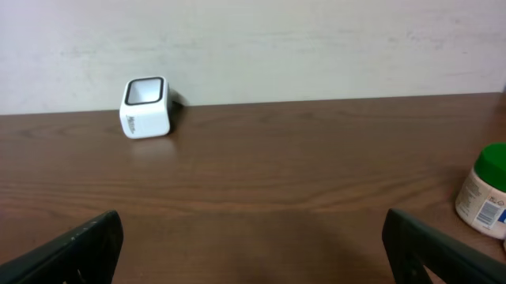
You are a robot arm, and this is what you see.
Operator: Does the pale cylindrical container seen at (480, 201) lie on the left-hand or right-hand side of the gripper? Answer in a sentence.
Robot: To bring the tool in line with the pale cylindrical container seen at (480, 201), nudge it right.
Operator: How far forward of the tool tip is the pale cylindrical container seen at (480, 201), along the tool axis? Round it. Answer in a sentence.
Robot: The axial distance from the jaws to the pale cylindrical container seen at (480, 201) is 14 centimeters.
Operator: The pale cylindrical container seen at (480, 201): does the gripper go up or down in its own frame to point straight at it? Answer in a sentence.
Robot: To aim directly at the pale cylindrical container seen at (480, 201), the end effector must shift, in its own frame, down.
